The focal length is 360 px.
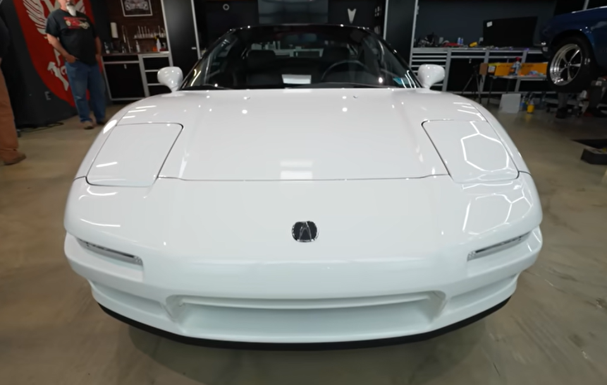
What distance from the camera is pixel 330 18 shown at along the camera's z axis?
798cm

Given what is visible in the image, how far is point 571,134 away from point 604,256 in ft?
11.0

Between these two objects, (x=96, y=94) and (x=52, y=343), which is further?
(x=96, y=94)

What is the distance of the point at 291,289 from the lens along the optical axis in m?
0.82

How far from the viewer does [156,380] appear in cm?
112

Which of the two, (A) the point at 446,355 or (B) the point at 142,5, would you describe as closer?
(A) the point at 446,355

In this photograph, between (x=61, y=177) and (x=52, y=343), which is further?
(x=61, y=177)

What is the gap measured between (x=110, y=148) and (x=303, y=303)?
0.80m

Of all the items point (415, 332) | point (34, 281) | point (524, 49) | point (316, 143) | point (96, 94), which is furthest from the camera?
point (524, 49)

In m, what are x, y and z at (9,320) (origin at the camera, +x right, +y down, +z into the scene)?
(-1.16, 0.50, 1.41)

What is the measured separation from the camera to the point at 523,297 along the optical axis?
59.0 inches

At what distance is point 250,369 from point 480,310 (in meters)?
0.72

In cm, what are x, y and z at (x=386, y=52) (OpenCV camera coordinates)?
(45, -76, 194)

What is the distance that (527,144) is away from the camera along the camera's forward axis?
395 cm

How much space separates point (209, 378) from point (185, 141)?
0.75 metres

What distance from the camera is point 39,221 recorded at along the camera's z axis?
88.8 inches

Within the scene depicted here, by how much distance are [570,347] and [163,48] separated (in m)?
8.18

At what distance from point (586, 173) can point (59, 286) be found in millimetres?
3787

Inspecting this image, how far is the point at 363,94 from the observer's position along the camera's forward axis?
1580mm

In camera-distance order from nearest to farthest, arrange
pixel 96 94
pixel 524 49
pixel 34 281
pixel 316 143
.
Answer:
pixel 316 143
pixel 34 281
pixel 96 94
pixel 524 49

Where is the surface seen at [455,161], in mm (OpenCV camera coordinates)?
(456, -92, 1072)

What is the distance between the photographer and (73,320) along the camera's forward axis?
1.40 m

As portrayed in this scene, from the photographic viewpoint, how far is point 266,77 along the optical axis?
5.93ft
